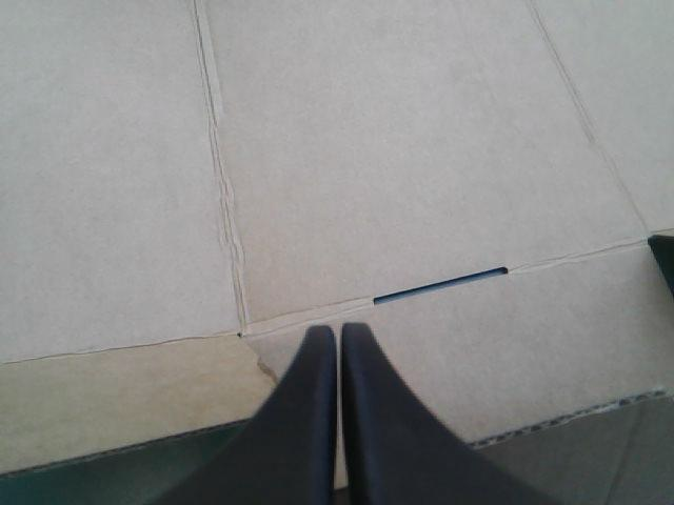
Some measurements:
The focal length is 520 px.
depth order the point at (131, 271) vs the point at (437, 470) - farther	point at (131, 271)
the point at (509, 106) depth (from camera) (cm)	26
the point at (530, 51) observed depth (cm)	27
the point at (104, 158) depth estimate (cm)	27
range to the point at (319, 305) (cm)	23
